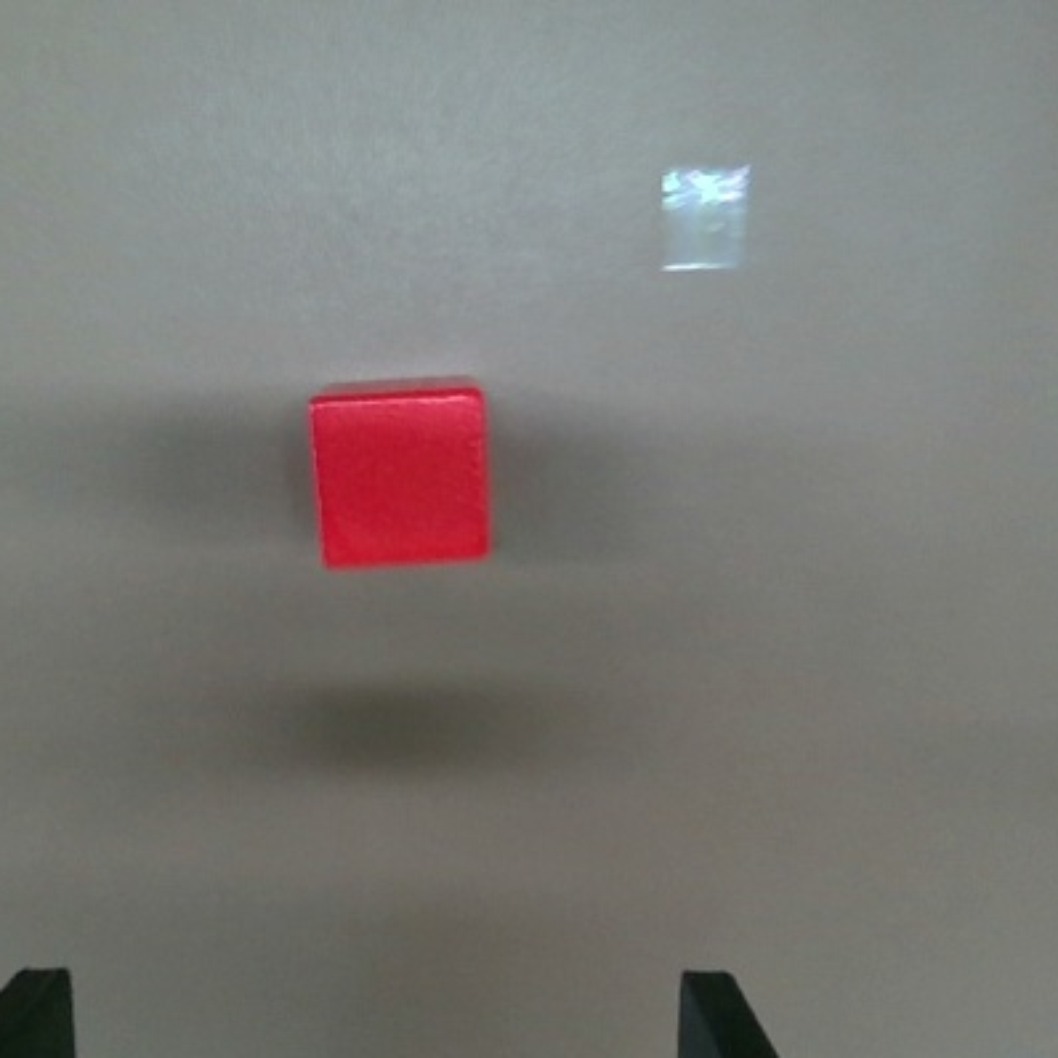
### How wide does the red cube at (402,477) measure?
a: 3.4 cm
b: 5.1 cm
b: 5.1 cm

